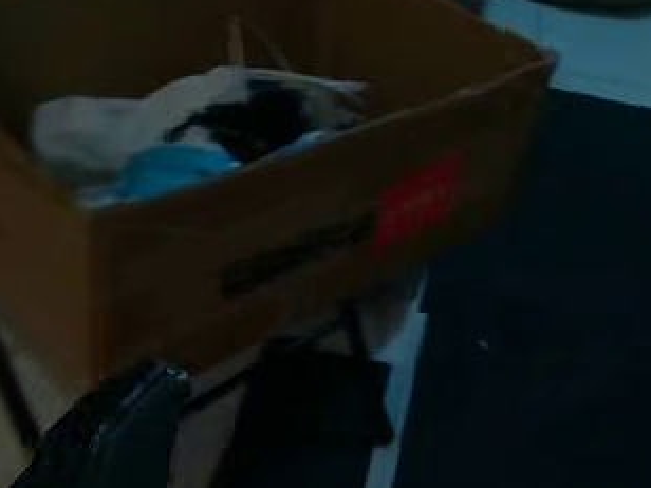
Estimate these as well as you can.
- distance from camera to the surface at (457, 161)?
1) 37.3 cm
2) 19.6 cm
3) 71.2 cm
- 3)
- i need the depth for the surface at (100, 347)
1) 33.0 cm
2) 55.0 cm
- 2)
- Is the surface at (60, 486) nearer to the camera than the surface at (411, 444), or the other way round?
1) the surface at (411, 444)
2) the surface at (60, 486)
- 2)
